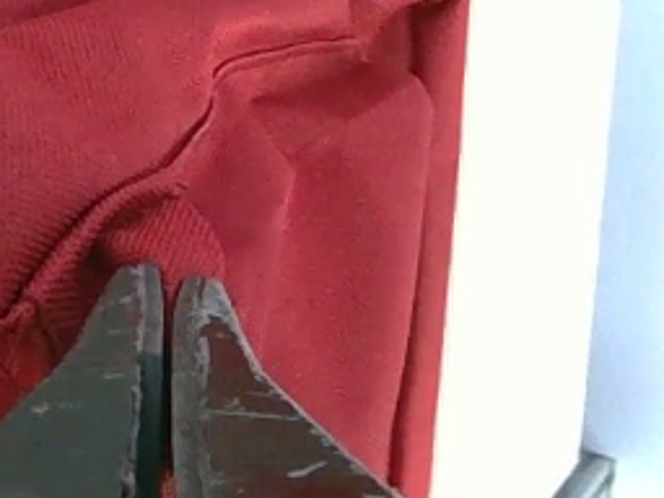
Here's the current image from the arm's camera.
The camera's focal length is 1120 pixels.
60 in — is point (465,374) closer than that to the camera?
1: No
2: Yes
2
Length of the straight line joining point (533,120) and point (569,372)?
1: 41 in
2: 9 in
3: 19 in
4: 4 in
2
What's the straight distance from point (597,418) over to point (654,307)?
1: 2 in
2: 4 in
2
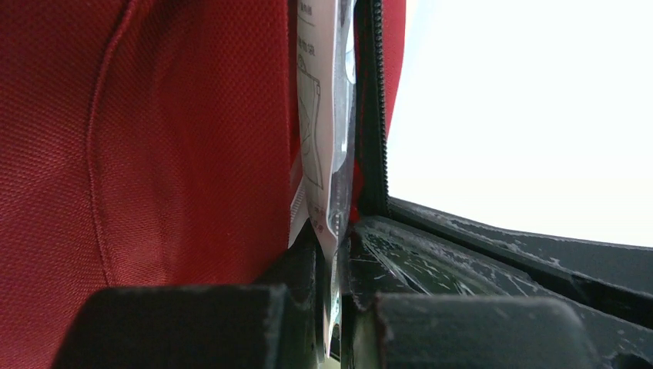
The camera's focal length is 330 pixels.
3.3 in — is point (360,119) closer than that to the camera?
1: Yes
2: No
2
Length of the straight line joining point (546,267) and point (630,67)?
1: 25 in
2: 53 in
3: 112 in
1
What's the straight distance from point (279,74) over to point (449,290)?
1: 2 in
2: 10 in
3: 3 in
4: 6 in
3
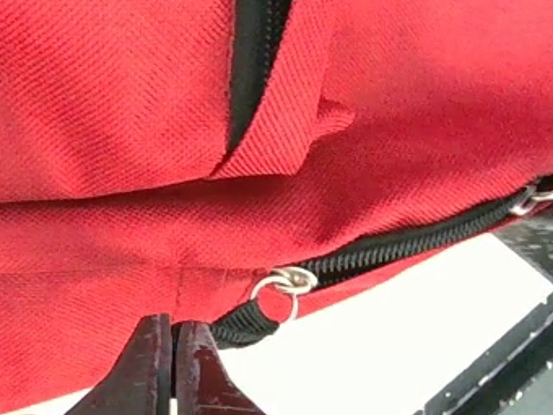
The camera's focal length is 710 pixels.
7.9 in — is point (140,65) closer than that to the camera?
1: No
2: Yes
2
Length of the straight line joining point (287,137) and point (140,65)?
1: 3 in
2: 2 in
2
What's the straight distance from point (171,412) over to point (267,158)?
1: 1 in
2: 2 in
3: 4 in
3
